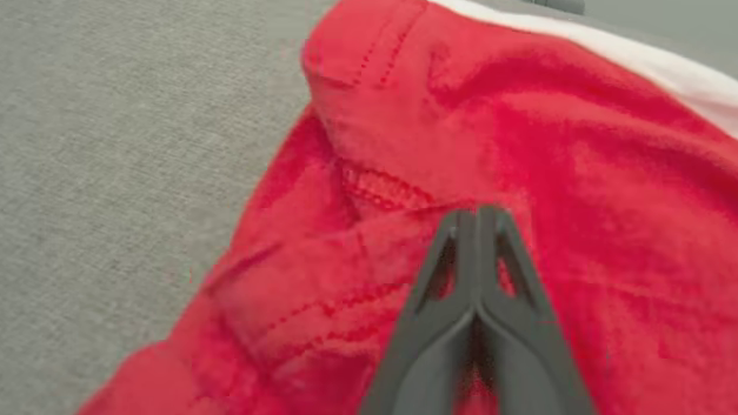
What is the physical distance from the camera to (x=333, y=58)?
123 millimetres

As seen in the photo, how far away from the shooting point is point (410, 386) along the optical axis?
6.8cm

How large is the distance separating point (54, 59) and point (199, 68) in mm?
58

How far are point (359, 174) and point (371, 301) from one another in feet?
0.08

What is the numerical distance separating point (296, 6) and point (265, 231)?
0.648ft

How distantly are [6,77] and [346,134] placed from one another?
18.6 cm

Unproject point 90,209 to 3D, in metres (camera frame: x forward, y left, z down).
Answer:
(0.187, 0.082, 0.001)

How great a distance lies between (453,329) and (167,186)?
0.14 meters

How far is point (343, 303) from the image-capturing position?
10.1 cm

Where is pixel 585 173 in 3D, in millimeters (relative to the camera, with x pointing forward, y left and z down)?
(114, -44, -7)

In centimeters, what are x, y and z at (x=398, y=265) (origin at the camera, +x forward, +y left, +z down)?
(10.0, -0.5, 1.0)

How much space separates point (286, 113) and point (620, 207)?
5.54 inches

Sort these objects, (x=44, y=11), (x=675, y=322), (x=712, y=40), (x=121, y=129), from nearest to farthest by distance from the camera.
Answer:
(x=675, y=322)
(x=121, y=129)
(x=44, y=11)
(x=712, y=40)

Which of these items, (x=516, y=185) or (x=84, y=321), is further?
(x=84, y=321)

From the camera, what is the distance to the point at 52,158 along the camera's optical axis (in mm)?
205

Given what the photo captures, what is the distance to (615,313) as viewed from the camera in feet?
0.33

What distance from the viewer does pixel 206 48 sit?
252 millimetres

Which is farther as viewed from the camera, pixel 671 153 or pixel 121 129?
pixel 121 129

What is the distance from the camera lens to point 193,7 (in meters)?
0.28

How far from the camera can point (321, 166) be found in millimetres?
124

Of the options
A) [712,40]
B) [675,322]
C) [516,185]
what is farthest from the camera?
[712,40]

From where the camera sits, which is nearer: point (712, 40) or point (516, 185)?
point (516, 185)

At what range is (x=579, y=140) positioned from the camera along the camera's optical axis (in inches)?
4.72
